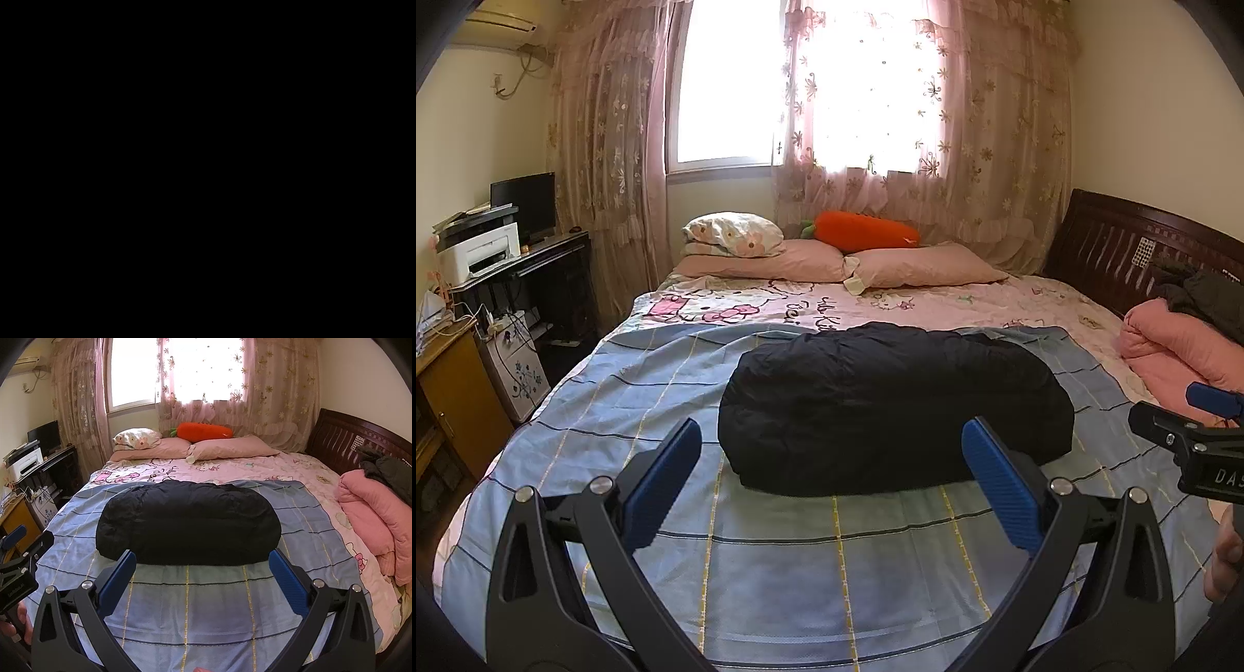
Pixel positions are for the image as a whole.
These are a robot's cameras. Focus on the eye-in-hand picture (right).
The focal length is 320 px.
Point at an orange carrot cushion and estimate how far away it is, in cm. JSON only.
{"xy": [861, 230], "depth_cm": 133.6}
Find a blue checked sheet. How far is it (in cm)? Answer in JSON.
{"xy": [778, 559], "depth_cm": 29.1}
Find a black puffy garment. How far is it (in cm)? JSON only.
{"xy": [893, 409], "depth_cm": 39.1}
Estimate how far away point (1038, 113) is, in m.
1.132
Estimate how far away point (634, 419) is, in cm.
45.9
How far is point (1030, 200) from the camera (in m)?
1.377
